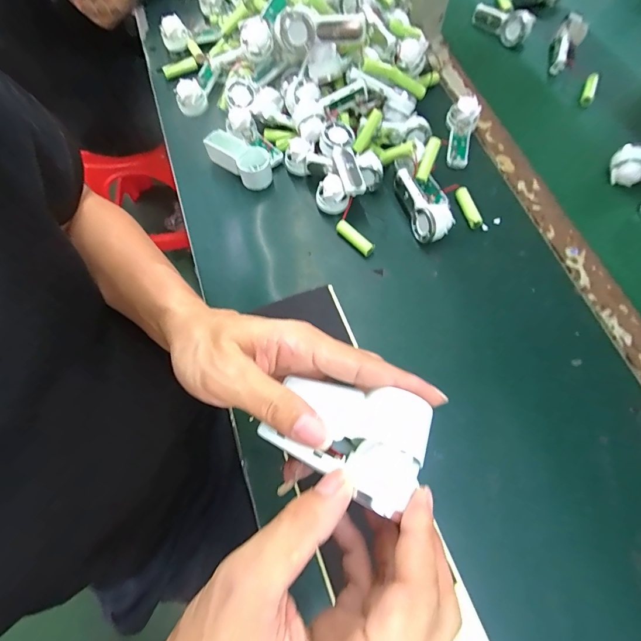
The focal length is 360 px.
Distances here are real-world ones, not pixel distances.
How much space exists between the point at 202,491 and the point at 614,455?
0.449 metres

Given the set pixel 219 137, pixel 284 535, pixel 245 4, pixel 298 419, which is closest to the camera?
pixel 284 535

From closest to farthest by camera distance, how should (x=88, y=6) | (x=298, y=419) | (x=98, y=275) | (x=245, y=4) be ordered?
(x=298, y=419), (x=98, y=275), (x=245, y=4), (x=88, y=6)

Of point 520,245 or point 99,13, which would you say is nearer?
point 520,245

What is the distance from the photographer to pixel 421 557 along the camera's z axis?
151 mm

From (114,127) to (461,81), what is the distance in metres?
0.772

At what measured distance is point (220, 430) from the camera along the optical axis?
46.1 centimetres

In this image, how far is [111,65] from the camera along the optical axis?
803 millimetres

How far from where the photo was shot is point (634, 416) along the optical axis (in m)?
0.355

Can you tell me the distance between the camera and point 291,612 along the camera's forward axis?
5.73 inches

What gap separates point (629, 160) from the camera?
0.440m

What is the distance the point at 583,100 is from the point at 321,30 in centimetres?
38.9

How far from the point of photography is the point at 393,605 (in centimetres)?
13.9

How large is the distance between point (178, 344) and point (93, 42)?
91.6 centimetres

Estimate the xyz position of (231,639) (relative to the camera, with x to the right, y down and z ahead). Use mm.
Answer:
(-32, 117, 132)

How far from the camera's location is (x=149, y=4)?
664mm

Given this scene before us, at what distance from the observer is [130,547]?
388 millimetres

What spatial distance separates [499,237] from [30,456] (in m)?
0.507

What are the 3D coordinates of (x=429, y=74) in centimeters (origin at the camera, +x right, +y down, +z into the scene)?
(15.6, -35.1, 51.7)

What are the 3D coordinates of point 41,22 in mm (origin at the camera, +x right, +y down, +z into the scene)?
(-570, -608, 738)

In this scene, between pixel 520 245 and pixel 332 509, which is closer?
pixel 332 509

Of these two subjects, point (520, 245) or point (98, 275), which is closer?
point (98, 275)

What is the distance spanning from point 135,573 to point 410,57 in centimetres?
70.6
